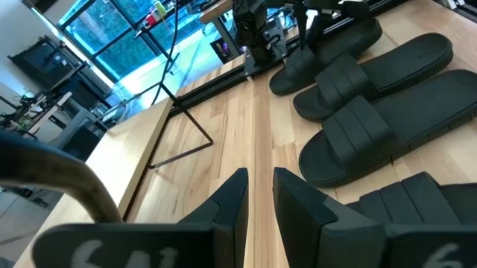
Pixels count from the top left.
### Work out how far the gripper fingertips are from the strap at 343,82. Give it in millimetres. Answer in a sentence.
The strap at 343,82 sits 319 millimetres from the gripper's fingertips.

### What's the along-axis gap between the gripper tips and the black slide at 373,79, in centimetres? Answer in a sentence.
The approach depth from the fingertips to the black slide at 373,79 is about 29.3 centimetres.

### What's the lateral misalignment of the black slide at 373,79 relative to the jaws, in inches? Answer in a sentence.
The arm's lateral step to align the jaws with the black slide at 373,79 is 7.9 inches to the right.

